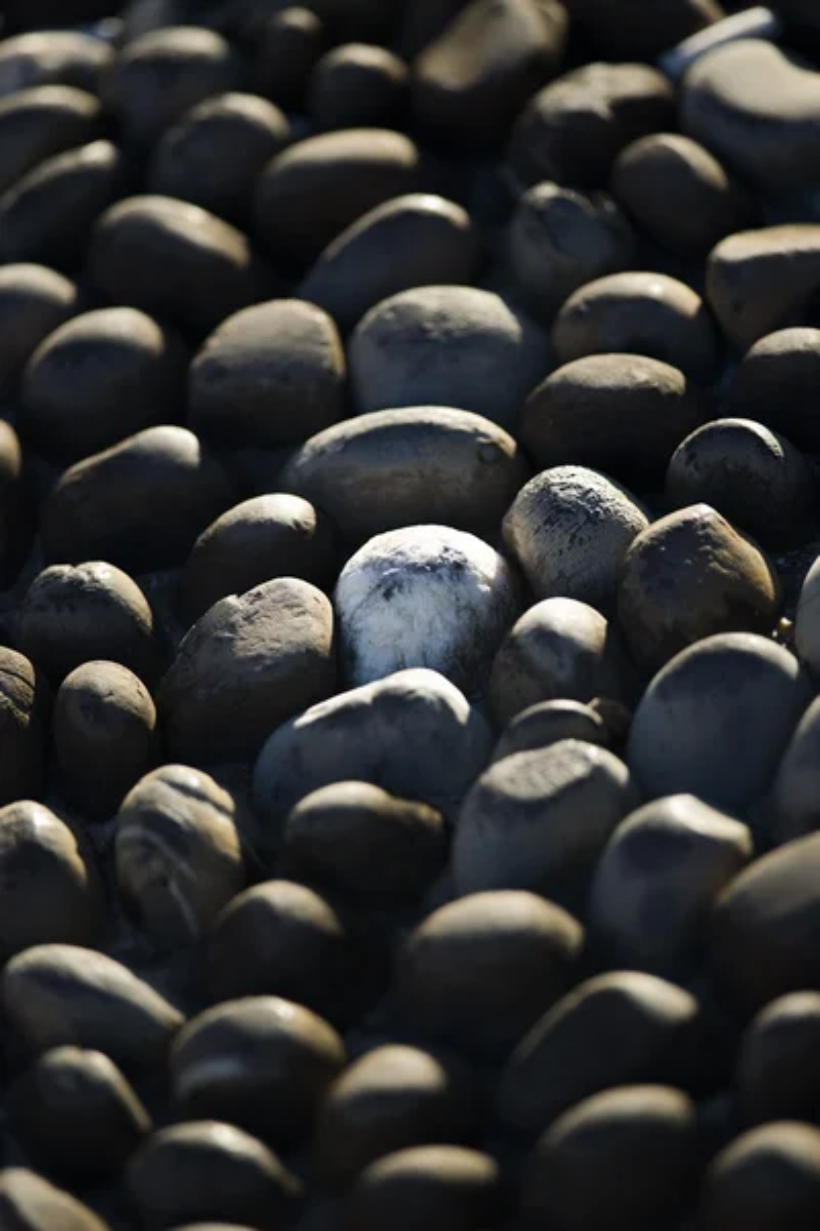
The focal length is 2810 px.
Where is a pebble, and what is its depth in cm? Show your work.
Position in the image: (408, 472)
Edge pixels: (283, 474), (527, 468)
Size in pixels = sqrt((527 - 283)^2 + (474 - 468)^2) = 244 px
Physical size ≈ 8.8 cm
Depth = focal length * physical size / size in pixels = 2810 * 8.8 / 244 = 101.3 cm
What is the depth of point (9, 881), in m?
0.921
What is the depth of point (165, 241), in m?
1.108
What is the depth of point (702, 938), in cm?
86.2
